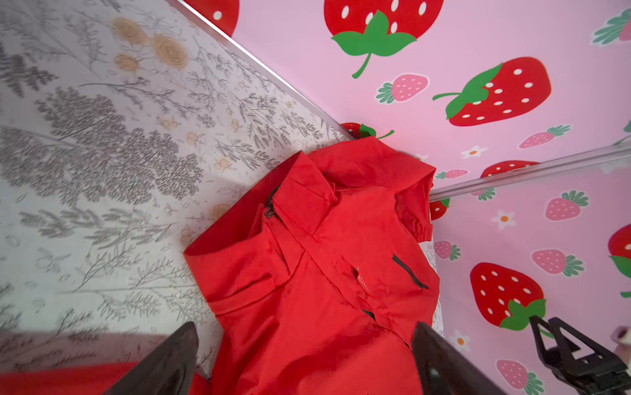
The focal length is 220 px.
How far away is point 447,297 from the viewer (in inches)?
30.22

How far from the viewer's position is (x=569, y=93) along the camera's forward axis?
418 millimetres

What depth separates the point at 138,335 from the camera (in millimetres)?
208

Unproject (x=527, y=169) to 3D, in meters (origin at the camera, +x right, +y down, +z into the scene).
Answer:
(0.657, -0.094, 0.663)

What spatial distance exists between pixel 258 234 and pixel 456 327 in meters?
0.81

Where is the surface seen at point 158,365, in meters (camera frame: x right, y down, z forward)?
(-0.047, 0.048, 0.069)

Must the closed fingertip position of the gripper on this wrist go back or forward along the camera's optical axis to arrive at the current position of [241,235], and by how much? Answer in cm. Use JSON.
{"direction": "forward", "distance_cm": 17.7}

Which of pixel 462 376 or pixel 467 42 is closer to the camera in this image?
pixel 462 376

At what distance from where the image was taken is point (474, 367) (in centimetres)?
6.8

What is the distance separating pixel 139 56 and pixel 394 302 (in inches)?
22.04

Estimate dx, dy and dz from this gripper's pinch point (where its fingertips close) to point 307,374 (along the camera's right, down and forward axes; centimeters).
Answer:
(-0.3, 15.9, 19.1)

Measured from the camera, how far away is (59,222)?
188 mm

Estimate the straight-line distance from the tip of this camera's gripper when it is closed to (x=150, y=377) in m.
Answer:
0.06

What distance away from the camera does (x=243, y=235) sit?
273 millimetres

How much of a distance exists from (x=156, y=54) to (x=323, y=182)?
0.26 metres

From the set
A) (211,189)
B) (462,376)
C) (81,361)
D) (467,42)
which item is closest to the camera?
(462,376)

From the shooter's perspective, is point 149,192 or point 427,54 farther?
point 427,54

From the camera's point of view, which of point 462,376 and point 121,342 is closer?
point 462,376

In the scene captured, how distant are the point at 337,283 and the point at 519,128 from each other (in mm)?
559

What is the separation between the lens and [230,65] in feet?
1.10

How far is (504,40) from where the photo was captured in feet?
1.10

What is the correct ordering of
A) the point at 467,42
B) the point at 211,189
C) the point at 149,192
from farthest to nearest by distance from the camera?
1. the point at 467,42
2. the point at 211,189
3. the point at 149,192

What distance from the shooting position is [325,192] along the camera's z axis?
12.65 inches

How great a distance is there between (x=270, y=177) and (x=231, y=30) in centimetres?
22.5

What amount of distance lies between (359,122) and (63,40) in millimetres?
475

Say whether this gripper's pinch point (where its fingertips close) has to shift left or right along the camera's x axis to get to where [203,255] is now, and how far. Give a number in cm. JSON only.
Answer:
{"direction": "left", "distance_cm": 11.2}

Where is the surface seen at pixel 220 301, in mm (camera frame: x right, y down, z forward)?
(-94, 98, 233)
